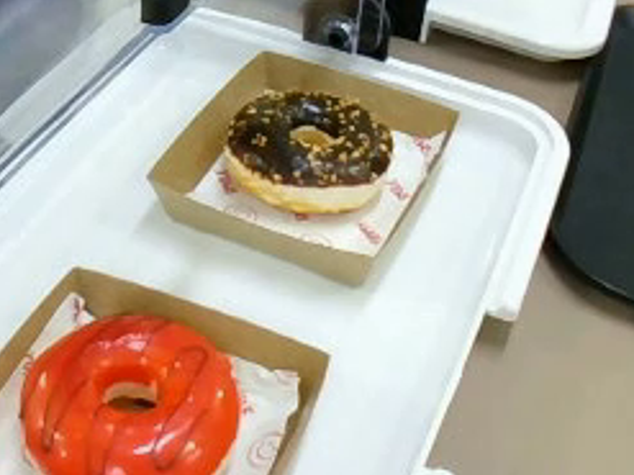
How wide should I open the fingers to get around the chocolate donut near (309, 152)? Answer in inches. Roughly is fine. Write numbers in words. four inches
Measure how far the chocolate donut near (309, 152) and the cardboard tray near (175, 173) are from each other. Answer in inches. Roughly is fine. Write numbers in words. three inches
